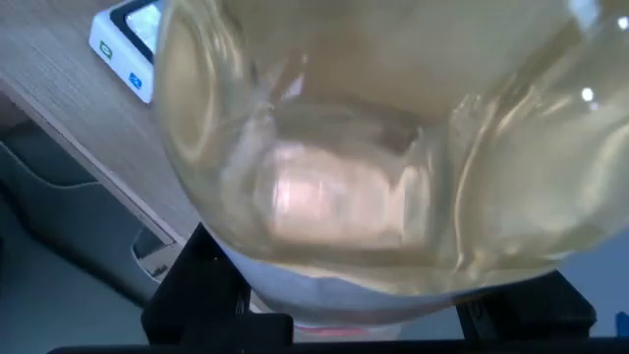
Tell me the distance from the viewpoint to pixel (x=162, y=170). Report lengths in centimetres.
39.7 centimeters
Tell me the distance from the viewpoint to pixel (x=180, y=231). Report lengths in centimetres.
39.2 centimeters
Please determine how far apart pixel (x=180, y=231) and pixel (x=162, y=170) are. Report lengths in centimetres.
7.9 centimeters
